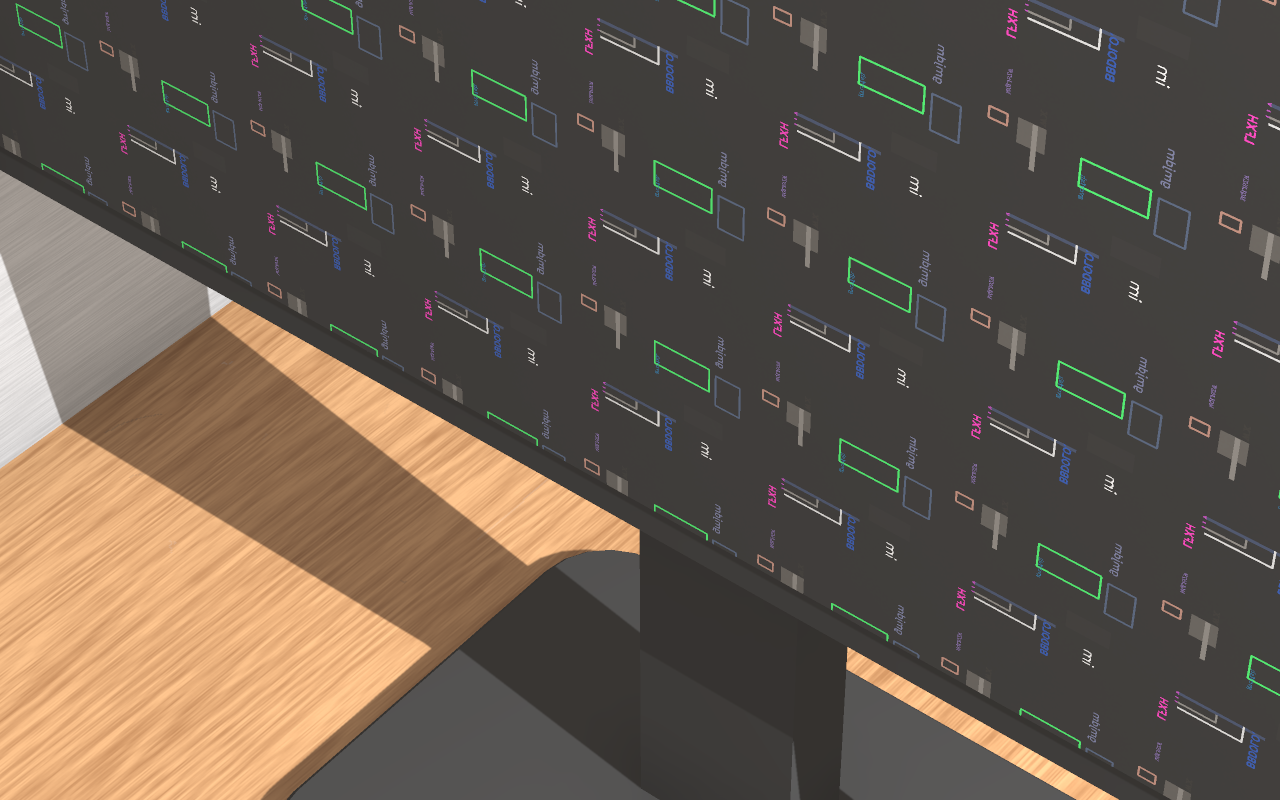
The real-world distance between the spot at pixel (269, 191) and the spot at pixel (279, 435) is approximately 8 in.
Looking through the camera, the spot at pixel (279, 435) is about 45 in away.
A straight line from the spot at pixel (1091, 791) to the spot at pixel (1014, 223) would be 12 in long.
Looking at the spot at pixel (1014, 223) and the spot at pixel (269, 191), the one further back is the spot at pixel (269, 191).
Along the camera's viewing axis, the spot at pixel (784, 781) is 37 in out.
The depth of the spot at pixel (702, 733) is 38 in.
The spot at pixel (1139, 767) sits 33 in from the camera.
